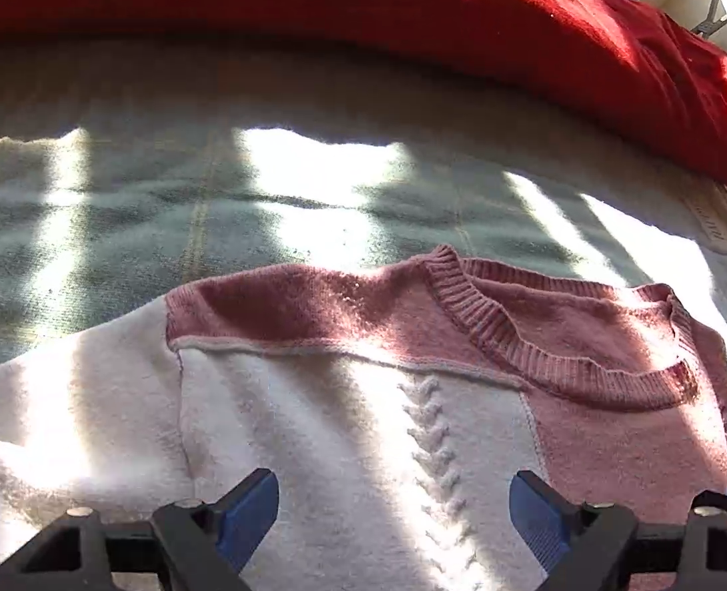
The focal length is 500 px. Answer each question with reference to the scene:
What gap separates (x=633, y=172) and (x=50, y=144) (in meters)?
0.549

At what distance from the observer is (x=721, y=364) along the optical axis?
29.6cm

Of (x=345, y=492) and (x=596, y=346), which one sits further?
(x=596, y=346)

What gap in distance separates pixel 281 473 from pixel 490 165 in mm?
293

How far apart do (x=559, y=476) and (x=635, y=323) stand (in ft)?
0.469

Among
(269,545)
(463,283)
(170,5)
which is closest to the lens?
(269,545)

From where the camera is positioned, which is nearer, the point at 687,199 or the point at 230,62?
the point at 230,62

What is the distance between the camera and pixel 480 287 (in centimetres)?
27.0

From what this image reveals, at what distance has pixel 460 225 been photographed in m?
0.313

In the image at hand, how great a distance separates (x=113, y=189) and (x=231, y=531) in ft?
0.732

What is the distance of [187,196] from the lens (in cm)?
26.5

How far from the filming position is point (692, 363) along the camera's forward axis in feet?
0.915

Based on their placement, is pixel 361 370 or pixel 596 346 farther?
pixel 596 346

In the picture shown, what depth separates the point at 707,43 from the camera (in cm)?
65.0

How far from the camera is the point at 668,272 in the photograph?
1.234 feet

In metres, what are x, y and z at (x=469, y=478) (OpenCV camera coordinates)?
(0.044, 0.075, 0.192)

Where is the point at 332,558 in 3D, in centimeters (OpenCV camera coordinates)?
(-1.2, 9.1, 15.6)

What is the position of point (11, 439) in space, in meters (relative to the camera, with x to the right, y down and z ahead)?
(-0.136, 0.049, 0.149)

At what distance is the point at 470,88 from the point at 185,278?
35.7cm

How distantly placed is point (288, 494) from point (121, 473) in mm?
61

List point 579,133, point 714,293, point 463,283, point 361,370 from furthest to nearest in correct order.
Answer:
point 579,133, point 714,293, point 463,283, point 361,370

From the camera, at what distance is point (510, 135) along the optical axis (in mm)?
422

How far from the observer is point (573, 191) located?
395mm
